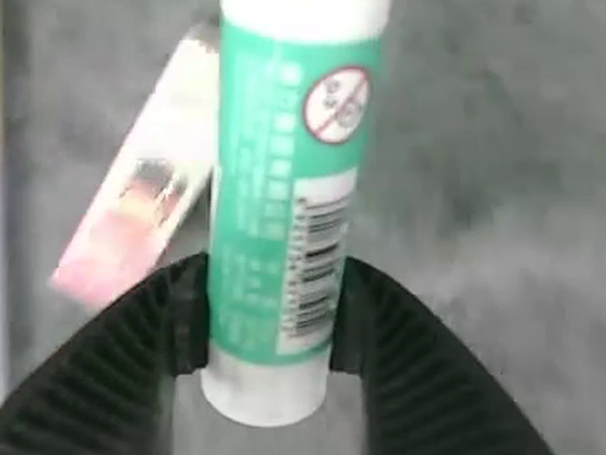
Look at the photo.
Q1. Can you tell if pixel (x=526, y=181) is closer to the camera than pixel (x=201, y=445)?
A1. Yes

Q2. Pixel (x=186, y=39) further away than pixel (x=452, y=444)?
A2. Yes

Q3. What depth does the camera see pixel (x=71, y=89) at? Use cm.
A3. 14.5cm

Q4. What is the distance between the camera and pixel (x=362, y=44)? Use cm.
A4. 9.3cm

